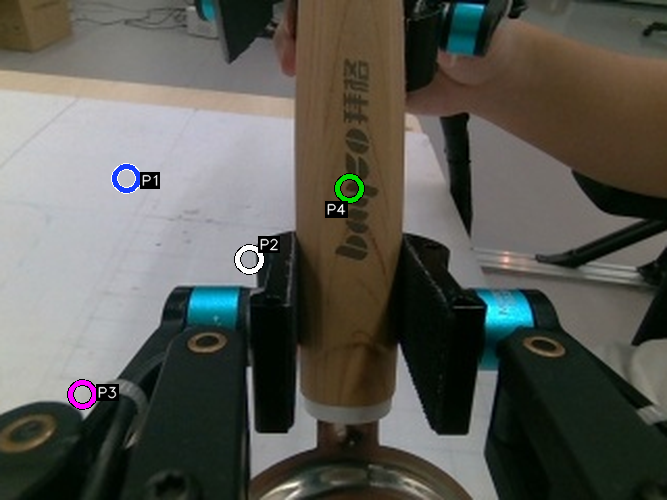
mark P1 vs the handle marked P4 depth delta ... 271 millimetres.
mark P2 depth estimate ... 301 millimetres.
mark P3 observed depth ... 209 millimetres.
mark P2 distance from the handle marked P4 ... 226 millimetres.
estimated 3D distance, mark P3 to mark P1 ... 200 millimetres.
